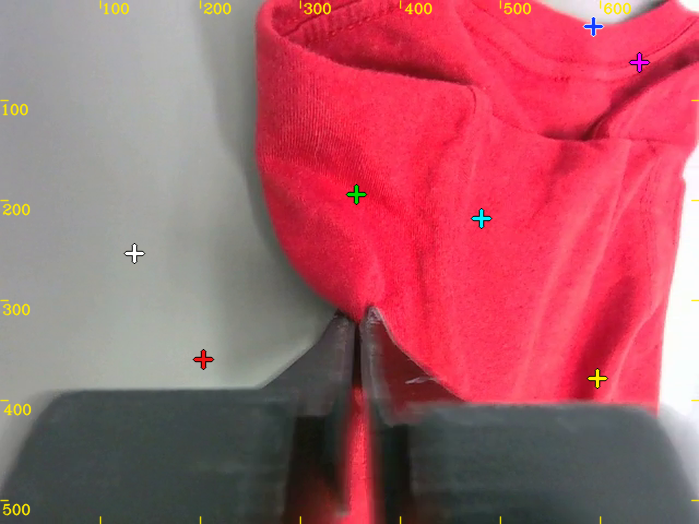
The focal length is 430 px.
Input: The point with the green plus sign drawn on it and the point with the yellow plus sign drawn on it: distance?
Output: 16.2 cm
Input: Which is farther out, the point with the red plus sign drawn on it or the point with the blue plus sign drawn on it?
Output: The point with the blue plus sign drawn on it
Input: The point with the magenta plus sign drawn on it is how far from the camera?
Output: 20.1 cm
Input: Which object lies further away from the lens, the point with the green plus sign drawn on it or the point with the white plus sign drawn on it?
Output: The point with the green plus sign drawn on it
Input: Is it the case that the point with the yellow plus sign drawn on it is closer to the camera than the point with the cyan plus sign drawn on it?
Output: No
